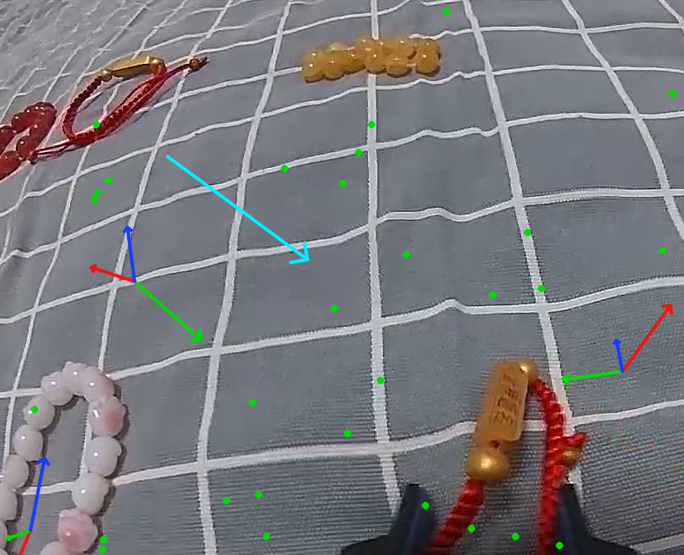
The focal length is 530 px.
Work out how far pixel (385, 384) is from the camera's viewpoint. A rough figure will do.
0.13 m.
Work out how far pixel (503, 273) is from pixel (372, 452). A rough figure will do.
0.06 m.
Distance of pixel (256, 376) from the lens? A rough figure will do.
0.15 m.
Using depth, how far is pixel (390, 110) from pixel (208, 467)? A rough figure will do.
0.14 m.
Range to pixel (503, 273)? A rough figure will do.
0.15 m.
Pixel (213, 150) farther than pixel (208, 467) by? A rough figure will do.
0.08 m.
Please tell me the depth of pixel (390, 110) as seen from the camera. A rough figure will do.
0.20 m.
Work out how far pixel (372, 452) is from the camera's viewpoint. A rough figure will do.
0.12 m.
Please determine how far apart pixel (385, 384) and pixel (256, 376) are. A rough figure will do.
0.04 m.
